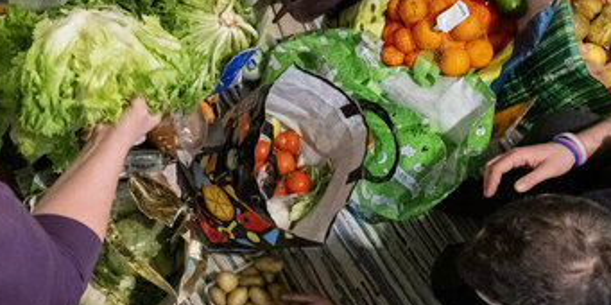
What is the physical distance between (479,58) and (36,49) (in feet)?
4.65

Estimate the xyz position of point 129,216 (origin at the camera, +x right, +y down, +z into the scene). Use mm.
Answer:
(-552, 199, 2227)

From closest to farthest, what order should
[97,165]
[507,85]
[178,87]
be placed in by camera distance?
[97,165] < [178,87] < [507,85]

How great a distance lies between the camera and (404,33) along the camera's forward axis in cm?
240

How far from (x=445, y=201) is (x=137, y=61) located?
1263 millimetres

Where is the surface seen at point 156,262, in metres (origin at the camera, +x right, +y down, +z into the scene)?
(-0.46, 0.34, 2.22)

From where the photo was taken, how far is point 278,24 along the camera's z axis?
2.66 m

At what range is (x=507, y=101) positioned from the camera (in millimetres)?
2650

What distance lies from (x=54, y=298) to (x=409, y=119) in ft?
4.56

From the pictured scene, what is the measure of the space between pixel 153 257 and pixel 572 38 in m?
1.49

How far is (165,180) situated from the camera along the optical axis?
2119 millimetres

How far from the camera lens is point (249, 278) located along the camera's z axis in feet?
7.89

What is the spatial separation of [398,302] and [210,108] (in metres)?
0.96

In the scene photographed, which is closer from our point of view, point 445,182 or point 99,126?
point 99,126

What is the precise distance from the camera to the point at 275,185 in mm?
2162

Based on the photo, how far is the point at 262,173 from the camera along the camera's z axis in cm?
212

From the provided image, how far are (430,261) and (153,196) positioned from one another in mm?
1071

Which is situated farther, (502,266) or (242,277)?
(242,277)

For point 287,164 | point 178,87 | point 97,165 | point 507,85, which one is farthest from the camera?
point 507,85

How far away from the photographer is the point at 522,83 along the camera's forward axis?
101 inches

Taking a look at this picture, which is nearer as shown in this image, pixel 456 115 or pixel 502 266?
pixel 502 266

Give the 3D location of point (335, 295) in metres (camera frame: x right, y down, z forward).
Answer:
(0.10, 0.49, 2.54)

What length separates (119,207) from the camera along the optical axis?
7.24ft
